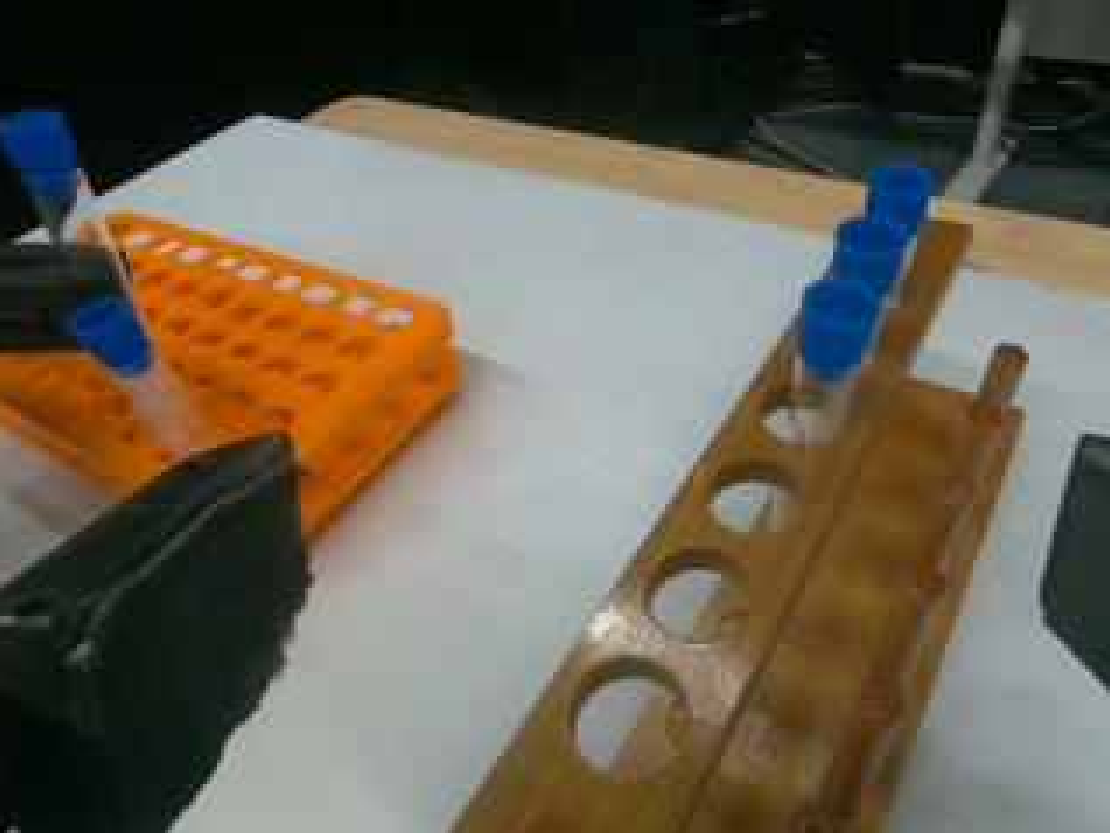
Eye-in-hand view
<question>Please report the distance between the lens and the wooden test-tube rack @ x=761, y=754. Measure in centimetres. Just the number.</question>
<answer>20.4</answer>
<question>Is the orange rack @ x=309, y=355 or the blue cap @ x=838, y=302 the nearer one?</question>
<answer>blue cap</answer>
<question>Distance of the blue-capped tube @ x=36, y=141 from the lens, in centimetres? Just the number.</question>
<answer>18.4</answer>
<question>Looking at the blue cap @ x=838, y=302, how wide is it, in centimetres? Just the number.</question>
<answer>1.5</answer>
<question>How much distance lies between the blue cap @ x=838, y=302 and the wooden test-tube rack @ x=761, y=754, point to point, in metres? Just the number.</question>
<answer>0.122</answer>
